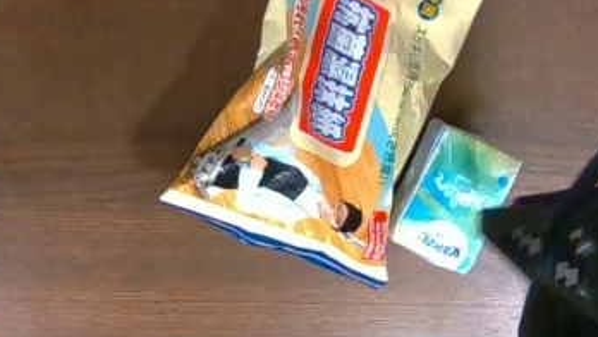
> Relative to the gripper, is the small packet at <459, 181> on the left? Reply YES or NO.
NO
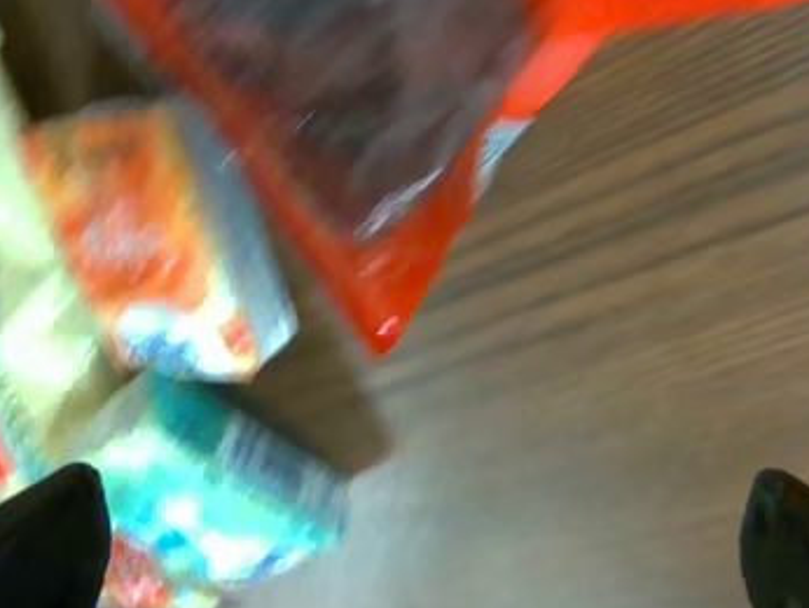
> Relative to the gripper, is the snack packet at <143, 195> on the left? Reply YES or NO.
YES
